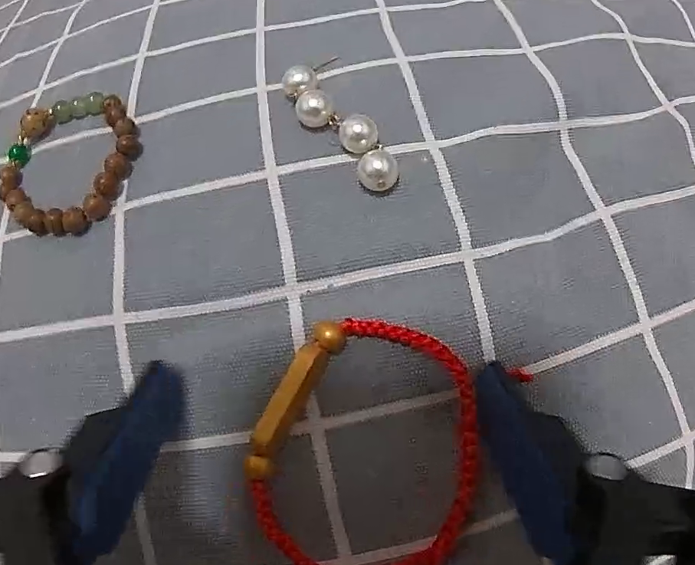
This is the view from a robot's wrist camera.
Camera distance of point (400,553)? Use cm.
~10.2 cm
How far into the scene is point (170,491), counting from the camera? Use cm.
~10.7 cm
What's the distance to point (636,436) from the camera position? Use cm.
~10.7 cm
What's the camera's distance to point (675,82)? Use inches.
~5.7 in
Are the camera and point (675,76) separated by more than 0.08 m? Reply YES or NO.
YES
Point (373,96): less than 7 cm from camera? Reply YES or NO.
NO
